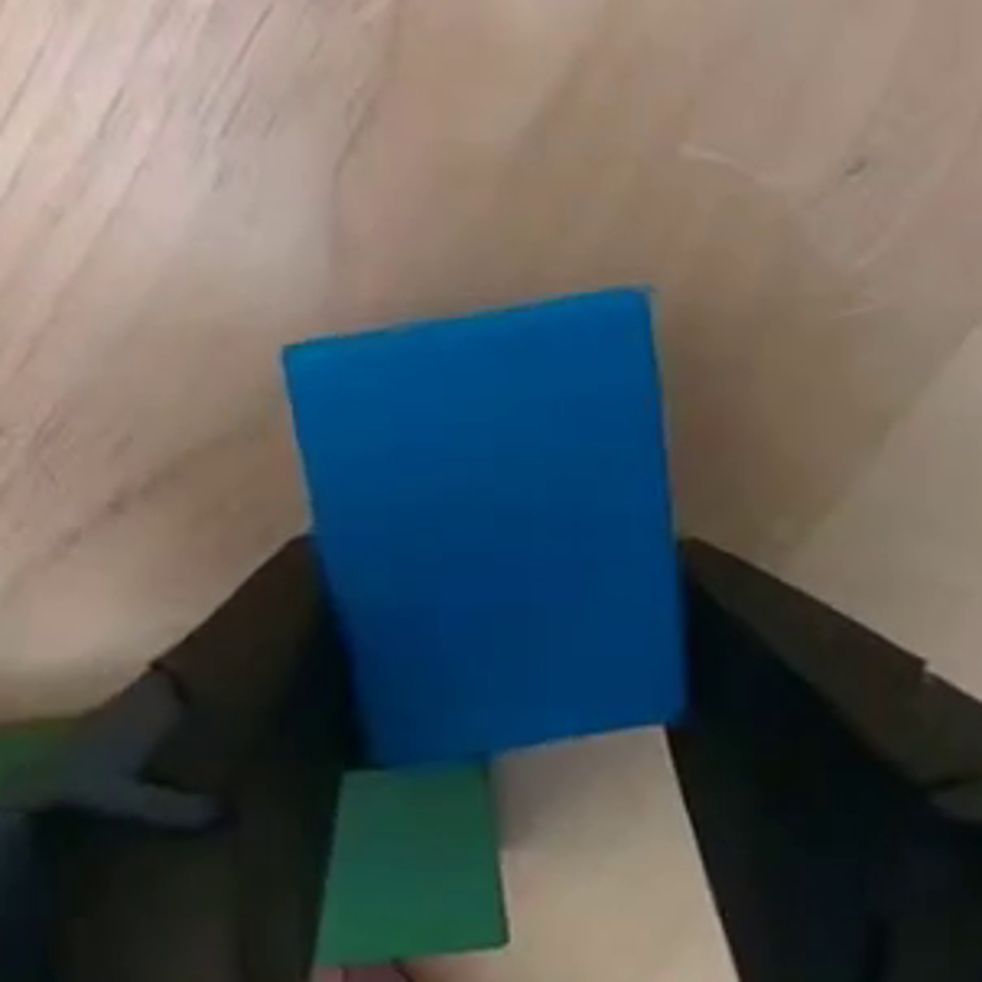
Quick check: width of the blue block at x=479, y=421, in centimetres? roughly 2.7 cm
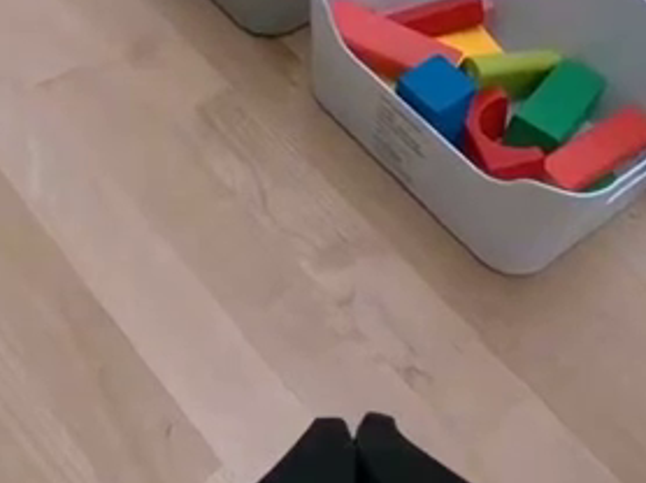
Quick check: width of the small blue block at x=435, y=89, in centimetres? roughly 3.5 cm
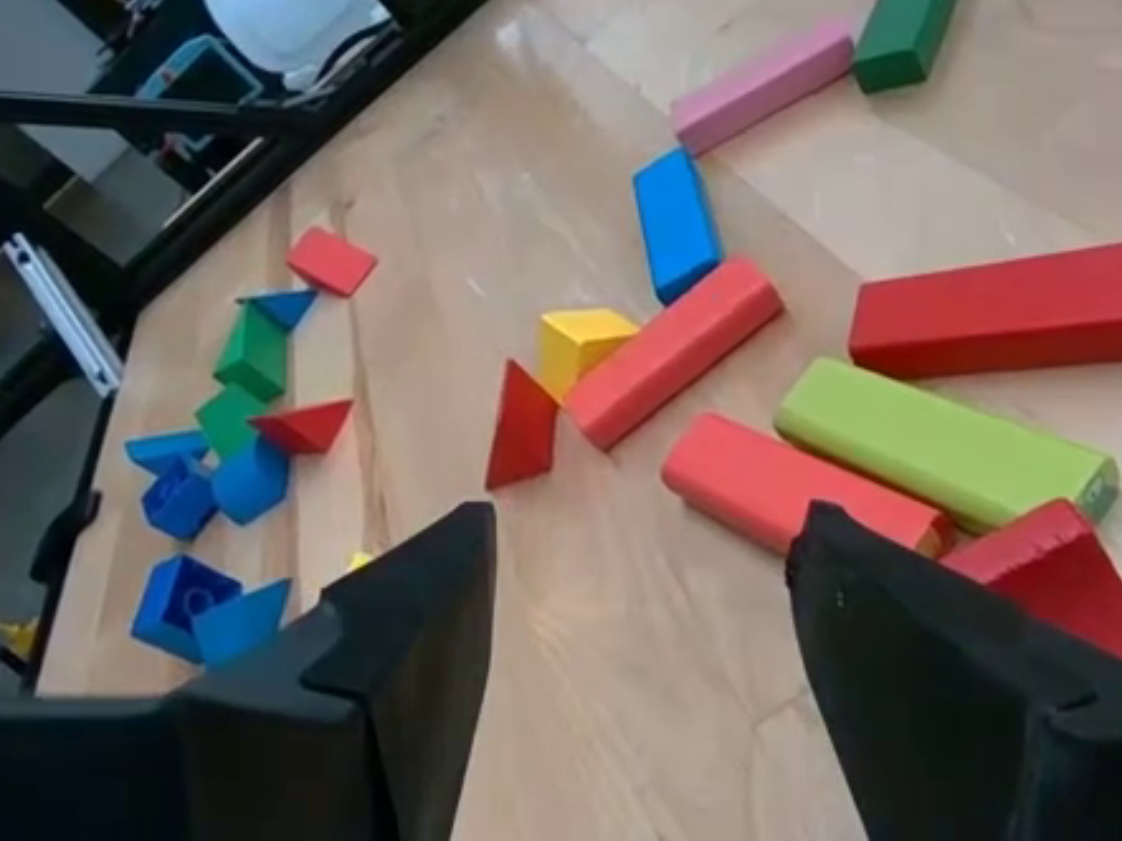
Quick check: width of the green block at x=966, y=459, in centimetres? roughly 2.4 cm
